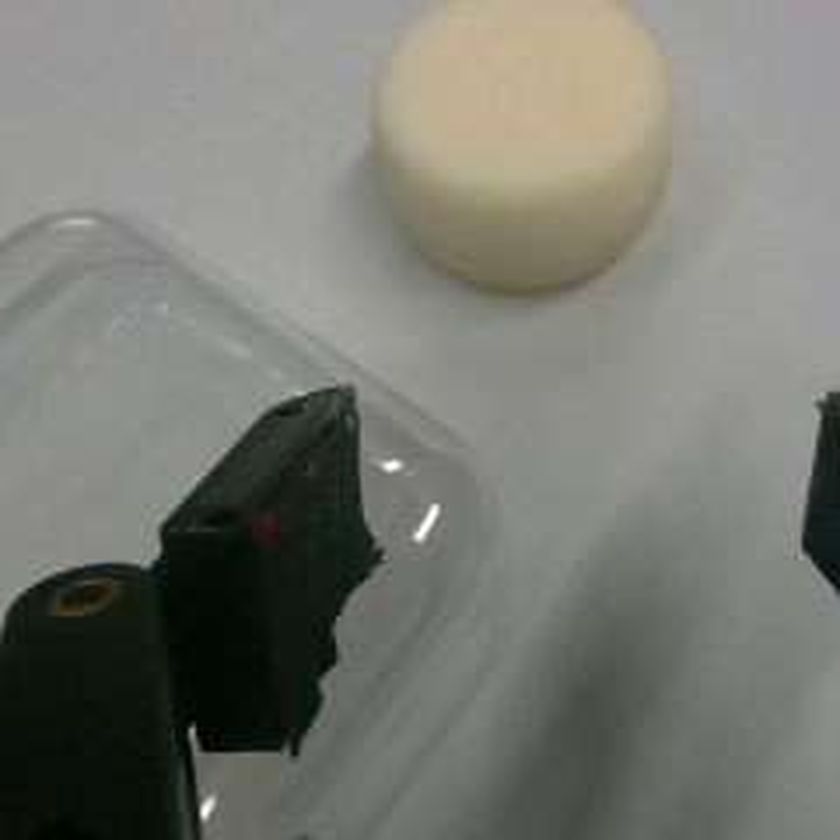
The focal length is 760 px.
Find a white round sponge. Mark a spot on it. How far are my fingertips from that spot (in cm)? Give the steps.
Where the fingertips would meet: at (583, 470), depth ≈ 11.4 cm
White round sponge: at (526, 131), depth ≈ 15.0 cm
Ahead = object depth − fingertip depth = 15.0 − 11.4 = 3.6 cm
Right of the fingertips ≈ -0.8 cm
Down from the fingertips ≈ -6.5 cm
Total distance = √(ahead² + right² + down²) = √(3.6² + (-0.8)² + (-6.5)²) = 7.5 cm
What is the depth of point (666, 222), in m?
0.183
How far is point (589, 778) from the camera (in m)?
0.138
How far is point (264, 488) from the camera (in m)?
0.077
